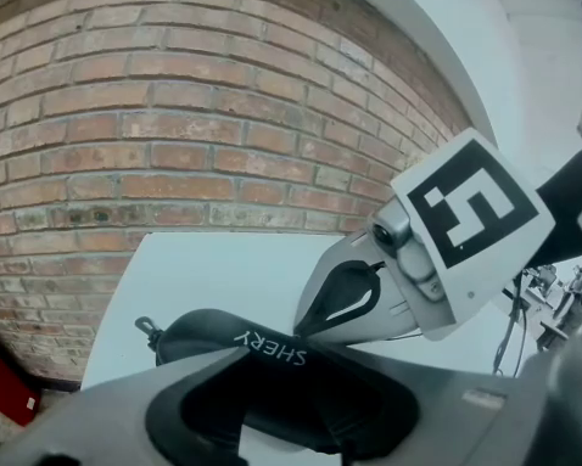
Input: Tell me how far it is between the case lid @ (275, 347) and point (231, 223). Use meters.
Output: About 0.347 m, straight-line.
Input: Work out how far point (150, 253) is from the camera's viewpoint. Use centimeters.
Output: Looks like 26.0 cm.
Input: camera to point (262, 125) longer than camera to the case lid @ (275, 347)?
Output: Yes
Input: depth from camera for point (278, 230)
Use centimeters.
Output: Maybe 47.1 cm.
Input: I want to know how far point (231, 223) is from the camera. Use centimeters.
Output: Looks like 40.9 cm.
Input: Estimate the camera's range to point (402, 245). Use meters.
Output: I'd say 0.111 m.
